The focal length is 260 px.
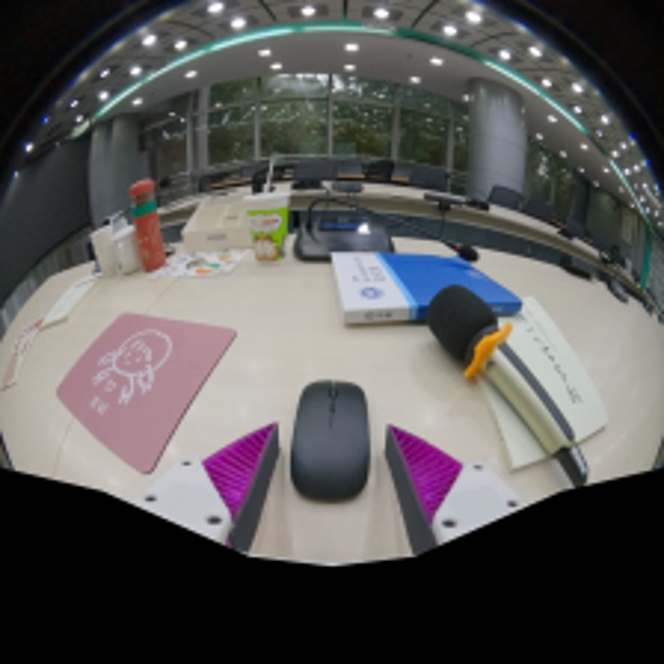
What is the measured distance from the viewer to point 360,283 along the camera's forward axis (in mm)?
372

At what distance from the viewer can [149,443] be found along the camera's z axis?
177mm

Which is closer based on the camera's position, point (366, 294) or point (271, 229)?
point (366, 294)

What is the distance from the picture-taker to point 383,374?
26.2 centimetres

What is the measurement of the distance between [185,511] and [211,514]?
0.034 feet

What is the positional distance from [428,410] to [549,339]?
0.858 ft

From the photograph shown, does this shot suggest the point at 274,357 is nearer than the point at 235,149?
Yes

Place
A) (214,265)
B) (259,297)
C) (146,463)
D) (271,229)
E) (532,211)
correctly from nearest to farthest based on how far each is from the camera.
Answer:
(146,463), (259,297), (271,229), (214,265), (532,211)

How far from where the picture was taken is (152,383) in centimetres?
23.4

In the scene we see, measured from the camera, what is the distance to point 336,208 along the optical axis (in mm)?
1507

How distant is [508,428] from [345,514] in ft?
0.55

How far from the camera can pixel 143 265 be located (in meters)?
0.48

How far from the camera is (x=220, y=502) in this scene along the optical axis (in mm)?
73

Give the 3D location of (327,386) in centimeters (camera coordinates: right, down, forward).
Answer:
(-0.4, 4.8, 22.2)

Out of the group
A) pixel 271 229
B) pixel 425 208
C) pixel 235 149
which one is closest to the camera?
pixel 271 229

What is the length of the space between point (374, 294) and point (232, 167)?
5247mm

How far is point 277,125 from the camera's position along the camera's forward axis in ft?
12.06

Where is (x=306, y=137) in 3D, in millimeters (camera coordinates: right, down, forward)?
(-487, -3666, 3887)

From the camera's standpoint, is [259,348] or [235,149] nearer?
[259,348]

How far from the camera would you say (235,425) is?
20.8 cm

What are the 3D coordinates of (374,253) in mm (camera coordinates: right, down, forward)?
(84, -153, 492)

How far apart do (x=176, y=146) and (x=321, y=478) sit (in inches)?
237.32

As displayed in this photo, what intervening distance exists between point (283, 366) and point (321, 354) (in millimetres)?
45
